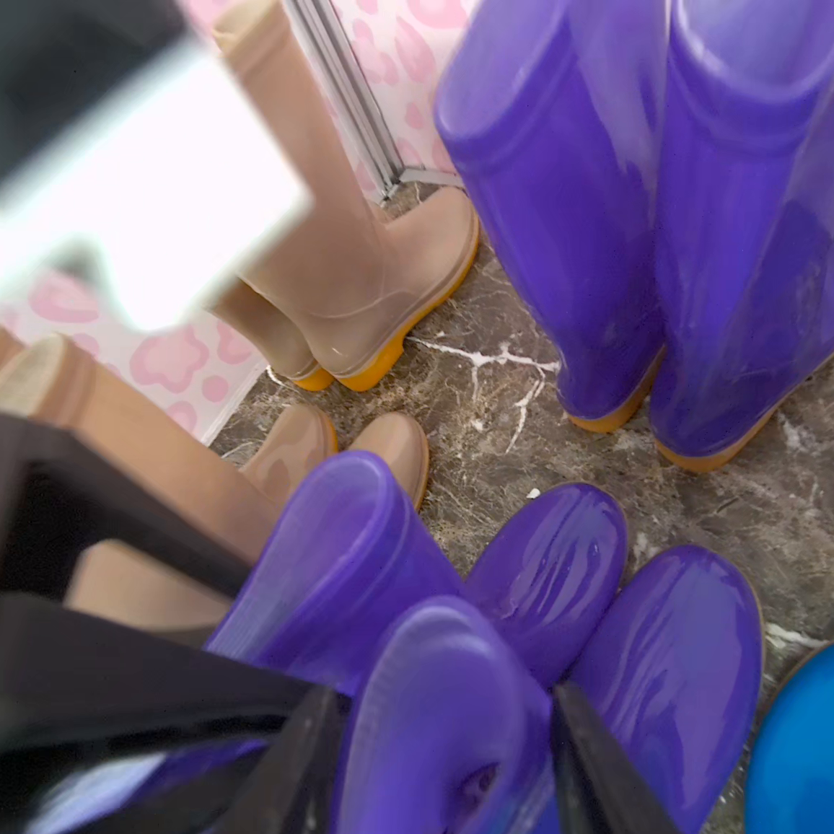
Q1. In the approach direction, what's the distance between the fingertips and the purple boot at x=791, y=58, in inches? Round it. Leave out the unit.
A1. 4

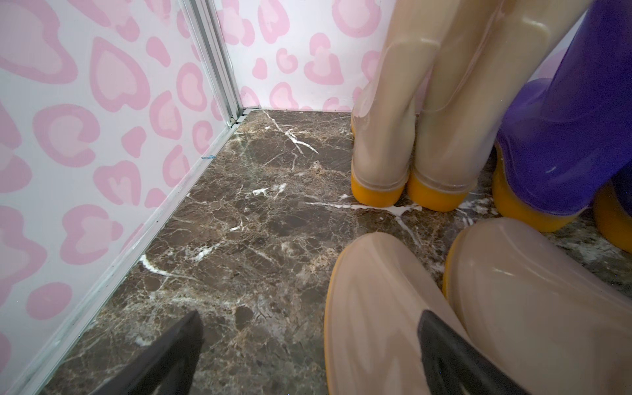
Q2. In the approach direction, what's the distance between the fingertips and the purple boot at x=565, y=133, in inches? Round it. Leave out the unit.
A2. 4

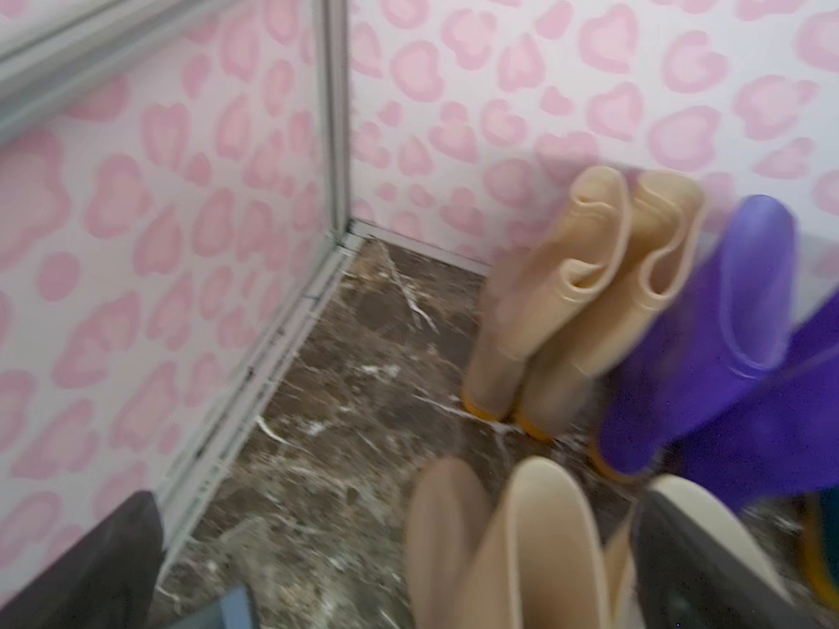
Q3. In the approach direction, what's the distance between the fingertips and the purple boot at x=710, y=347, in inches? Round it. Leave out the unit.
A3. 8

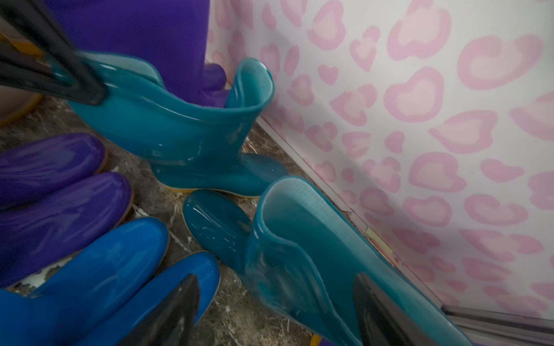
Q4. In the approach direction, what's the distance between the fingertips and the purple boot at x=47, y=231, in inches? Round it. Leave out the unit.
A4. 5

